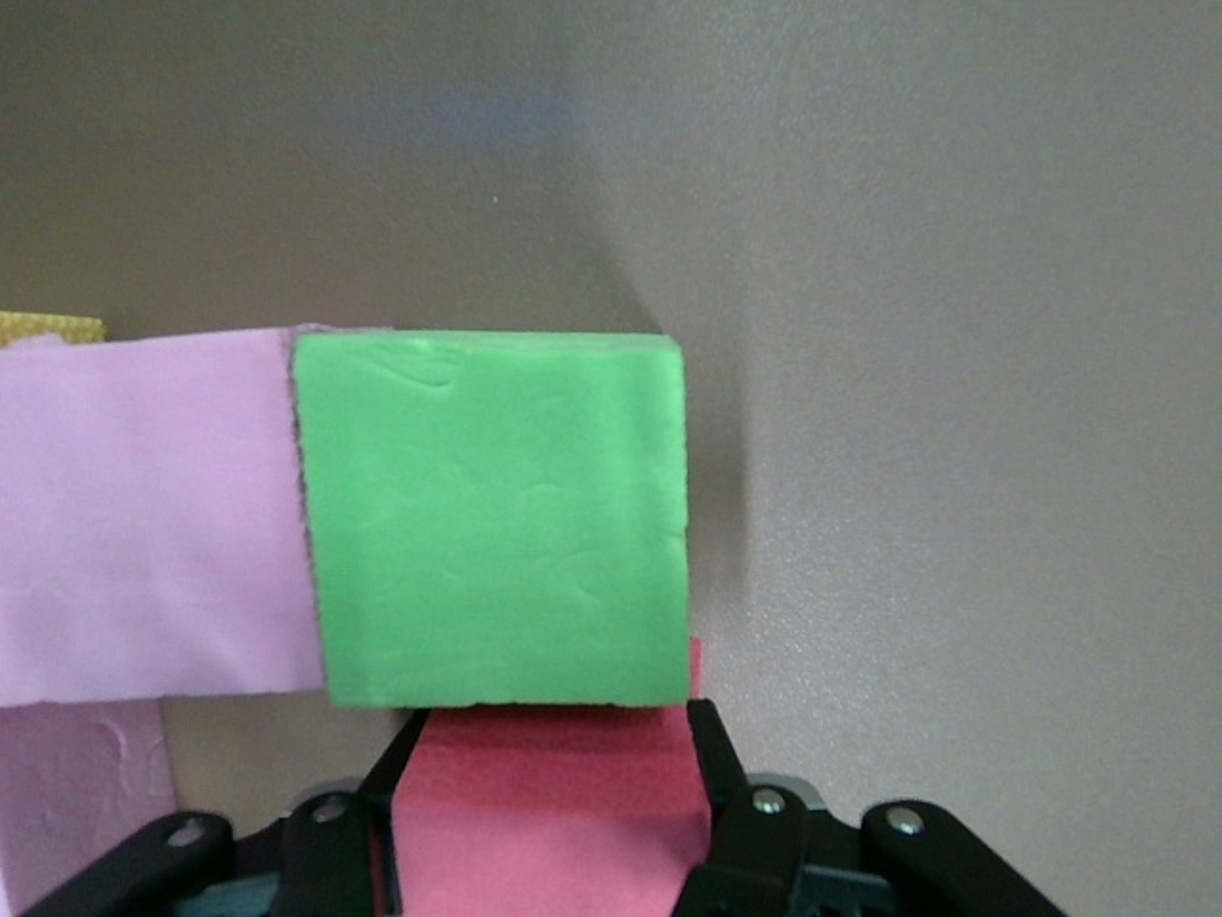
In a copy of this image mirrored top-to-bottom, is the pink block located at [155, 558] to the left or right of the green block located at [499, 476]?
Left
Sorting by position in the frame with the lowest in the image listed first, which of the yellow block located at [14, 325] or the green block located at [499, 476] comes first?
The green block
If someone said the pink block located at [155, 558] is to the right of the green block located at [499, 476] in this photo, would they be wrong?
Yes
